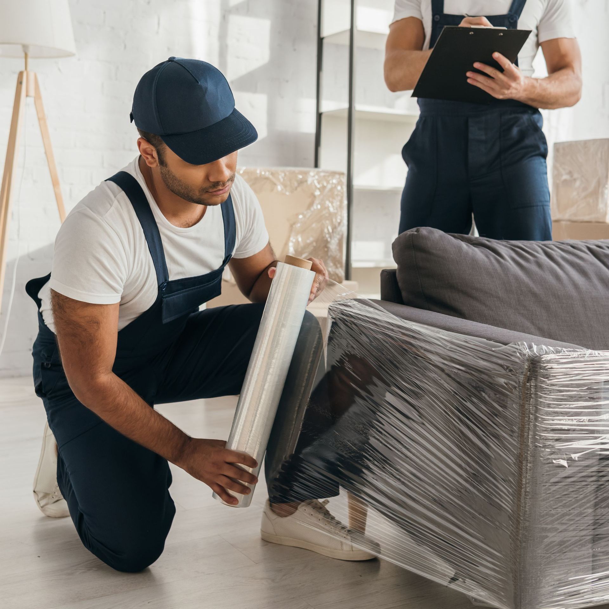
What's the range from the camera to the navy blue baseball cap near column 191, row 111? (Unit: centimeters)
About 207.5 cm.
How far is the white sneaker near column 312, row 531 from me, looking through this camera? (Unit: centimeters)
About 233.7 cm.
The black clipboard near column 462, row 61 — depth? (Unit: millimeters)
About 2672 mm.
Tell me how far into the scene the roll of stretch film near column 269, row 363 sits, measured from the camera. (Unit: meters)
About 2.080 m.
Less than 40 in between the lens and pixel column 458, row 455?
No.
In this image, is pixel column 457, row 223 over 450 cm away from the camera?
No.
